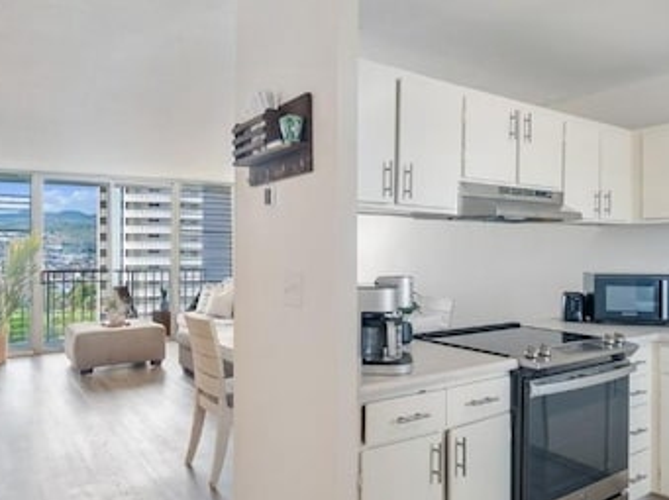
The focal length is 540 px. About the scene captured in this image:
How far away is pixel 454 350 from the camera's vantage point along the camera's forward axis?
2455mm

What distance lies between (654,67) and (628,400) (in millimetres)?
2058

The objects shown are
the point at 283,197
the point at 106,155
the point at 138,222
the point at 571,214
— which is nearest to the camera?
the point at 283,197

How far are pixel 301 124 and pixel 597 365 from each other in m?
1.75

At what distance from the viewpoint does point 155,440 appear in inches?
151

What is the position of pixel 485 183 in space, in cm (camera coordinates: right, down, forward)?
(72, -32, 260)

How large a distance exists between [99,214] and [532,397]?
684cm

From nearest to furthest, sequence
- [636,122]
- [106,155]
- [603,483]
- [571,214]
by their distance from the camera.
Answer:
[603,483]
[571,214]
[636,122]
[106,155]

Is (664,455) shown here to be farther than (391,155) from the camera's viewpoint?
Yes

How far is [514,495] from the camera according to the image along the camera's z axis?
217 cm

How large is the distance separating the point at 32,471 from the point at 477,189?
10.0 ft

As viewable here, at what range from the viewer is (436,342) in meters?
2.70

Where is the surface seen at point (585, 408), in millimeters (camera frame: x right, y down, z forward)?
(1111, 701, 2410)

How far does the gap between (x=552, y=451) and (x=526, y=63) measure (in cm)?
223

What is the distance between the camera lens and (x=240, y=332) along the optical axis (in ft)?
7.24

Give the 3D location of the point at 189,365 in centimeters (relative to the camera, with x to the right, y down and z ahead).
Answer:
(-155, 124, 582)

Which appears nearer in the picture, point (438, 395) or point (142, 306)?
point (438, 395)

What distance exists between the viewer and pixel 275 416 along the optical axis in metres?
1.97

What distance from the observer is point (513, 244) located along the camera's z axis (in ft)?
13.3

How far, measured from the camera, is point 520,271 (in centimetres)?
403

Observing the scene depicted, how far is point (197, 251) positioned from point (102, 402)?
12.4 feet

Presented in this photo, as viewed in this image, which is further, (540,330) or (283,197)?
(540,330)

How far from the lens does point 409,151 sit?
2268 millimetres
